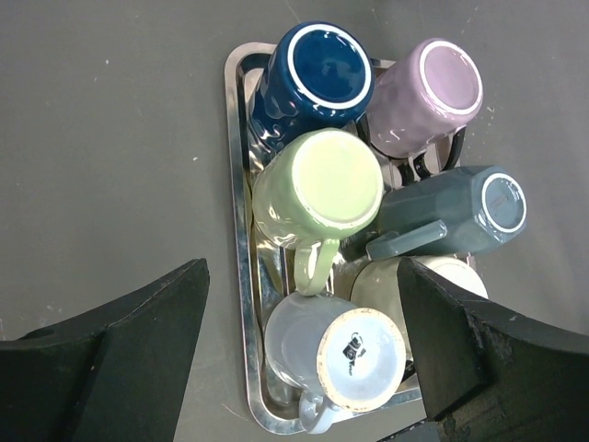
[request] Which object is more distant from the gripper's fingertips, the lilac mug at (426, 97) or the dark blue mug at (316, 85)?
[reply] lilac mug
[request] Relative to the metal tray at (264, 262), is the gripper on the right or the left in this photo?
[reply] right
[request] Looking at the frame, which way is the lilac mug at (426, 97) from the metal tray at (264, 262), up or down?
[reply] up
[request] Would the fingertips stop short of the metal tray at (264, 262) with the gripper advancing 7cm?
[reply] yes
